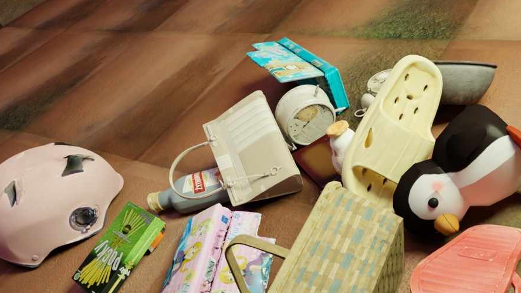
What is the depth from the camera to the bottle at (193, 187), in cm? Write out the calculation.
Edges: (148, 205), (221, 184)
True size across the line of sight ~ 13.3 cm
Size in pixels = sqrt((221 - 148)**2 + (205 - 184)**2) = 76 px
Focal length ~ 540 px
Distance = focal length * true size / size in pixels = 540 * 13.3 / 76 = 94.5 cm
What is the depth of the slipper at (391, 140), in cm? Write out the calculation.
Edges: (433, 62), (365, 199)
True size across the line of sight ~ 22.1 cm
Size in pixels = sqrt((433 - 365)**2 + (199 - 62)**2) = 153 px
Distance = focal length * true size / size in pixels = 540 * 22.1 / 153 = 78.0 cm
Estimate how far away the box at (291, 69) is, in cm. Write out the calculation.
Edges: (252, 45), (349, 105)
True size across the line of sight ~ 22.4 cm
Size in pixels = sqrt((349 - 252)**2 + (105 - 45)**2) = 114 px
Distance = focal length * true size / size in pixels = 540 * 22.4 / 114 = 106.1 cm
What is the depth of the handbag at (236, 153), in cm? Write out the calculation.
Edges: (170, 186), (282, 135)
True size across the line of sight ~ 20.5 cm
Size in pixels = sqrt((282 - 170)**2 + (186 - 135)**2) = 123 px
Distance = focal length * true size / size in pixels = 540 * 20.5 / 123 = 90.0 cm
